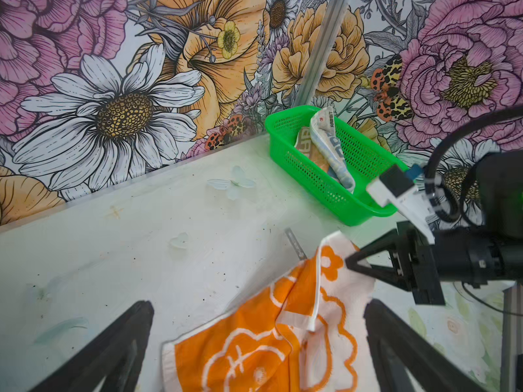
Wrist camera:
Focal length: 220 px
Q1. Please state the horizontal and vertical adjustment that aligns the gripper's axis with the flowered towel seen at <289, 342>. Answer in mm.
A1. Right 48 mm and down 250 mm

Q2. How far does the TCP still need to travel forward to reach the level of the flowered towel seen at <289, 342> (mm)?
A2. 136 mm

